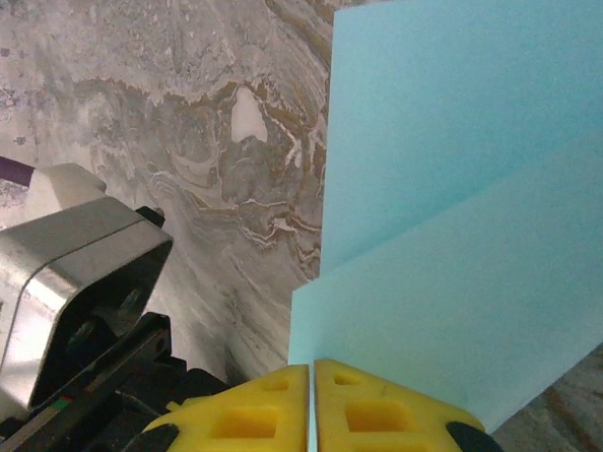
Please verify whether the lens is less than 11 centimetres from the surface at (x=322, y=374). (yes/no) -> Yes
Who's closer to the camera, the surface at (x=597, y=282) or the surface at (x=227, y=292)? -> Looks like the surface at (x=597, y=282).
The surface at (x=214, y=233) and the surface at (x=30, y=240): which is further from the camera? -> The surface at (x=214, y=233), by depth.
